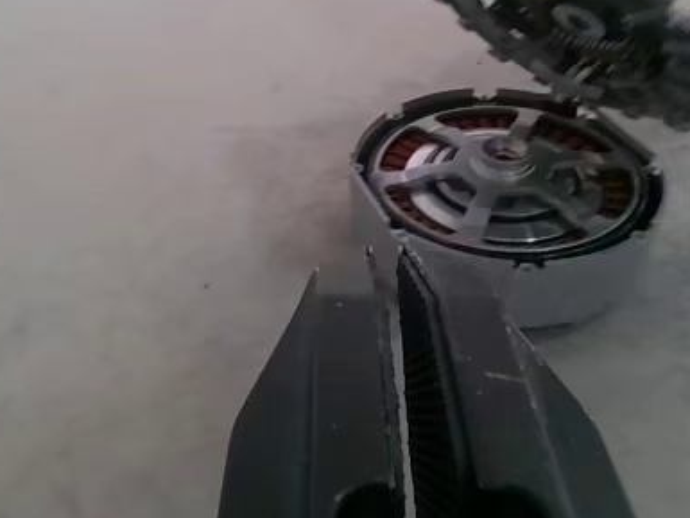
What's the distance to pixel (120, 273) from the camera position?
I'd estimate 22.1 cm.
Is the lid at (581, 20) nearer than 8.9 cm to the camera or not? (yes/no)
No.
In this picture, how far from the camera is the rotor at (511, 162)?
I'd estimate 20.9 cm.
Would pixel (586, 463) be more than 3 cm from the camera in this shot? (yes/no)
Yes.
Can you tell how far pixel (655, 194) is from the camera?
Roughly 20.2 cm from the viewpoint.
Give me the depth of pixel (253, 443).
I'd say 6.6 cm.
